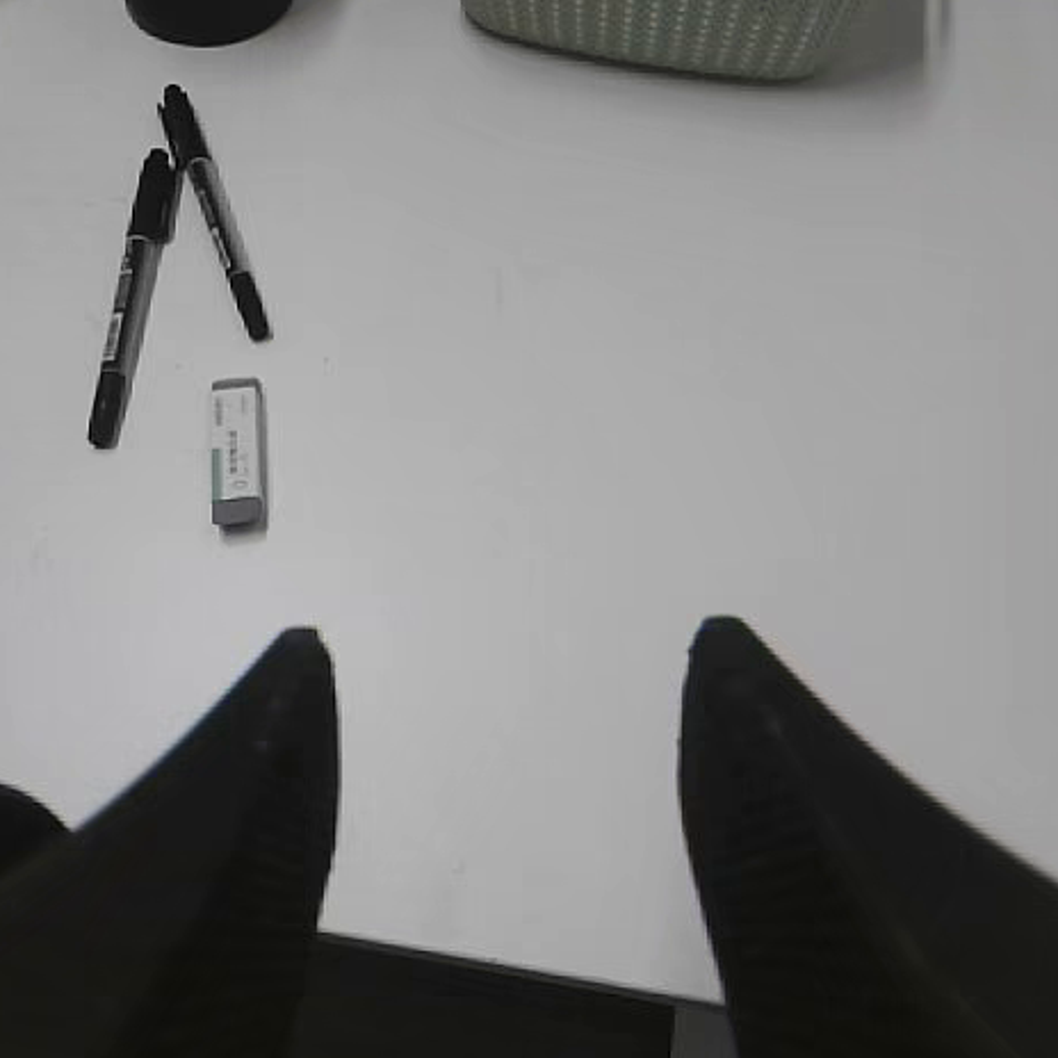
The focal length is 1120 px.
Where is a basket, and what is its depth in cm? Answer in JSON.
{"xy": [733, 26], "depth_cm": 45.0}
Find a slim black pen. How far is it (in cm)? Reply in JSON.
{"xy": [149, 231], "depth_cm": 41.6}
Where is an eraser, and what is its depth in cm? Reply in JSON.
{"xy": [235, 409], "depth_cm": 37.1}
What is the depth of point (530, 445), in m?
0.379
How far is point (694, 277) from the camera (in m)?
0.421
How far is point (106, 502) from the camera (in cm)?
36.3
